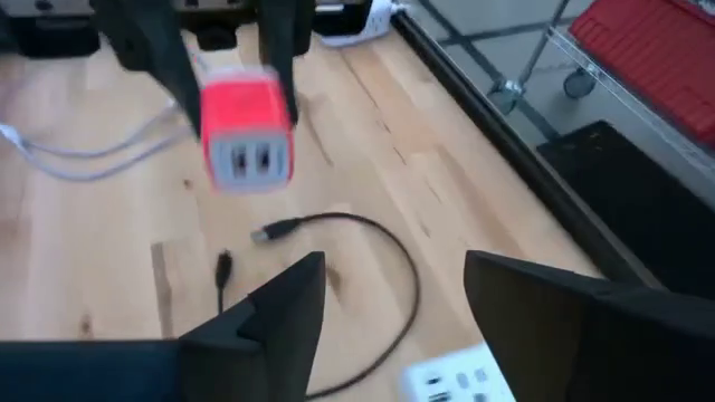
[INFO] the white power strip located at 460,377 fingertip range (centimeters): 16.3
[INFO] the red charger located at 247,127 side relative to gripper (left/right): left
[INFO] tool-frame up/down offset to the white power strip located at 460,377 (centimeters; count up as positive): -13.1
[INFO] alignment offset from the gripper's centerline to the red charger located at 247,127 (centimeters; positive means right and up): (-5.0, 3.6)
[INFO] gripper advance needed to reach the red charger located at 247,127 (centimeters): 3.2
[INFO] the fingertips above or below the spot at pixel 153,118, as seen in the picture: below
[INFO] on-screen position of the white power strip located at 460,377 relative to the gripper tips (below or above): below
